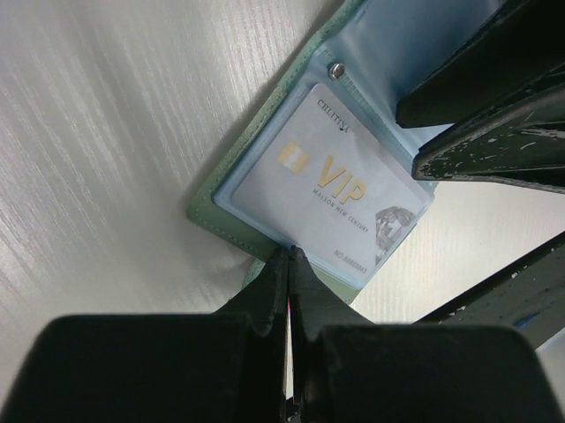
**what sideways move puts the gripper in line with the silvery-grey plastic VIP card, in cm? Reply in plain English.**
For the silvery-grey plastic VIP card: 1.6cm to the right.

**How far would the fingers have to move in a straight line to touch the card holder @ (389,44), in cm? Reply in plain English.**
Close to 9.4cm.

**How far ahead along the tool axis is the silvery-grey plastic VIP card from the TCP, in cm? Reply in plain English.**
1.8cm or so.

